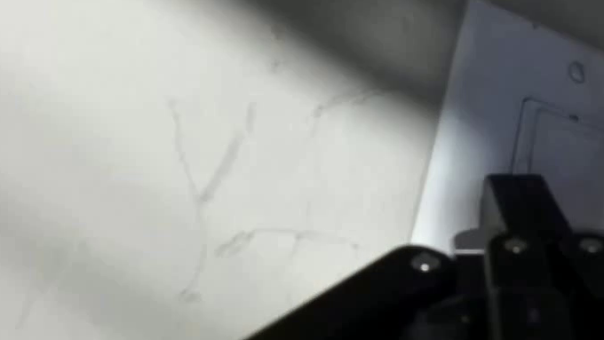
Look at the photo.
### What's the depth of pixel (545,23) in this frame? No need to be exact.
approx. 8in

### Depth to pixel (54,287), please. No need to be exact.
approx. 6in

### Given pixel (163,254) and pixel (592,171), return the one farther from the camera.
pixel (592,171)

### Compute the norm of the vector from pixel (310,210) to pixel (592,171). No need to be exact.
approx. 4in

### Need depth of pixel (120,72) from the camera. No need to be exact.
approx. 7in

